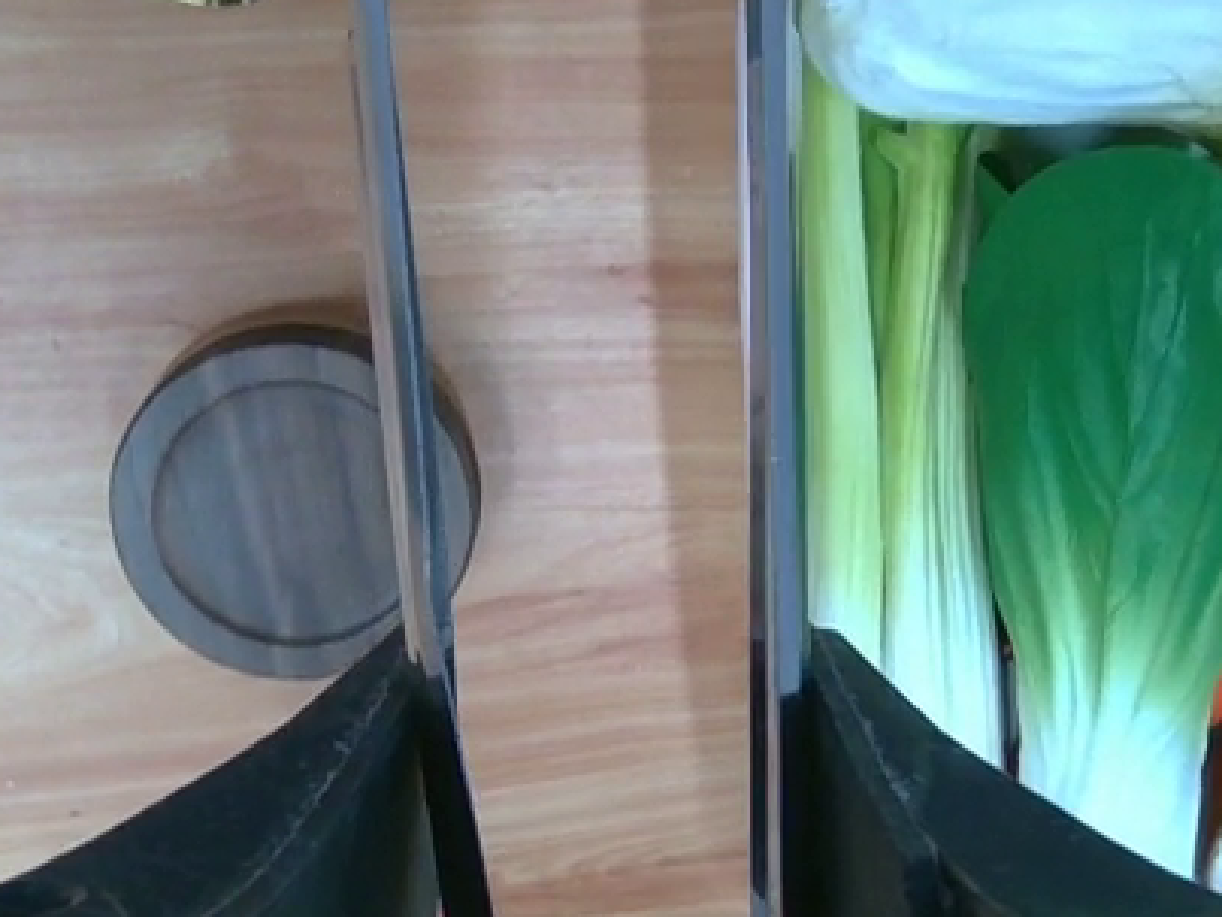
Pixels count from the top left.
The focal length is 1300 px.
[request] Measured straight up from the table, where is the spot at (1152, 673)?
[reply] 8.0 centimetres
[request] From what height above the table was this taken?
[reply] 34.8 centimetres
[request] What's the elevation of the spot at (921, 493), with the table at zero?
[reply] 3.4 centimetres
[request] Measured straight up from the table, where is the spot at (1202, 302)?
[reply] 8.9 centimetres
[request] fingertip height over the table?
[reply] 21.1 centimetres
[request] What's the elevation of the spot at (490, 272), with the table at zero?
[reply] 0.0 centimetres
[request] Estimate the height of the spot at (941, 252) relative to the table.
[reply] 3.3 centimetres
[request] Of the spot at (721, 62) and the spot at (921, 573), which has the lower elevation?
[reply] the spot at (721, 62)
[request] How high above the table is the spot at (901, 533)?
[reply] 3.4 centimetres
